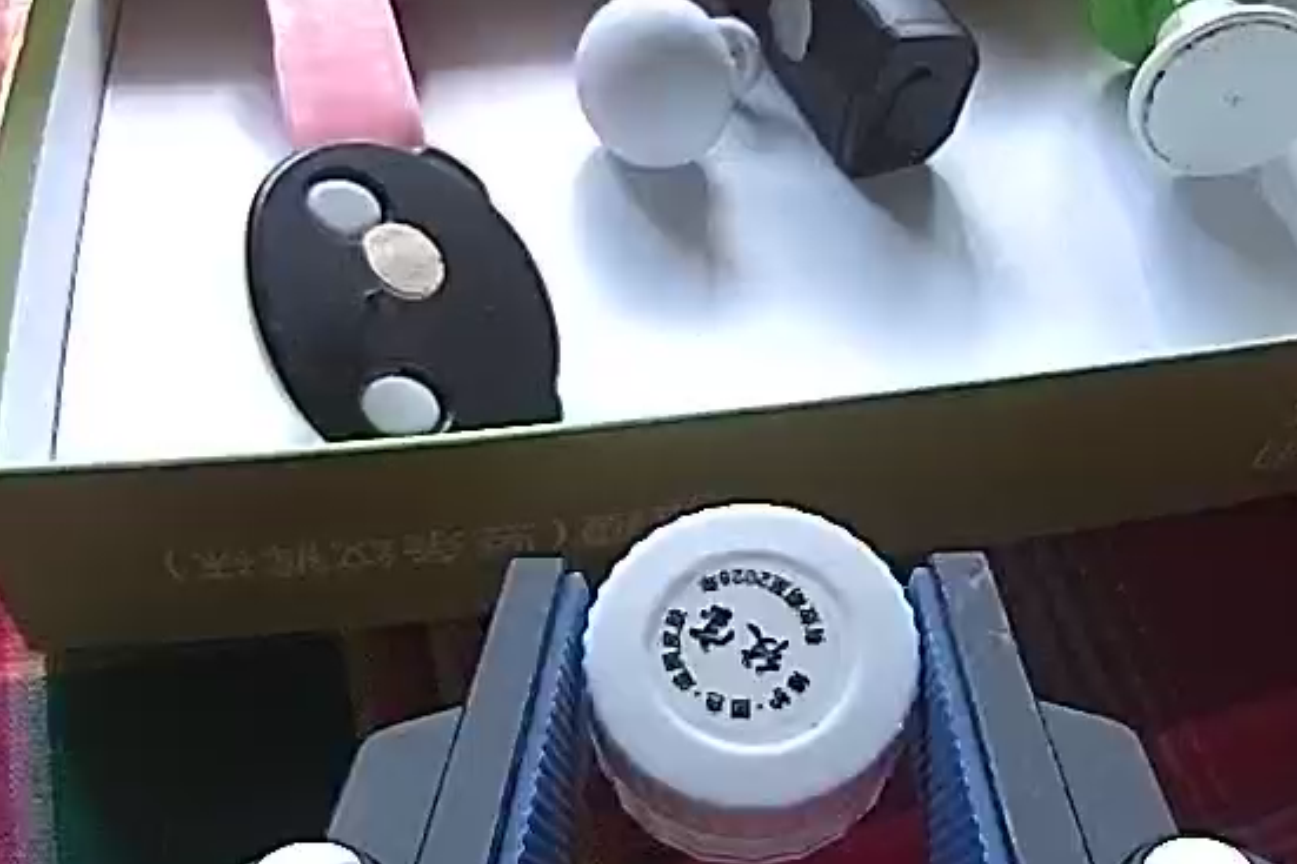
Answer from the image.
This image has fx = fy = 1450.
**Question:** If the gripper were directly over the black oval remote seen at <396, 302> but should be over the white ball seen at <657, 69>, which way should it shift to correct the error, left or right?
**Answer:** right

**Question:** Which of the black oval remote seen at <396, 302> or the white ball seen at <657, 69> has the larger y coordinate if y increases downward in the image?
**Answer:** the black oval remote

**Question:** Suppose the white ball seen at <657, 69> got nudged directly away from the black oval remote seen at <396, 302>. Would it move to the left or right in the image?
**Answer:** right

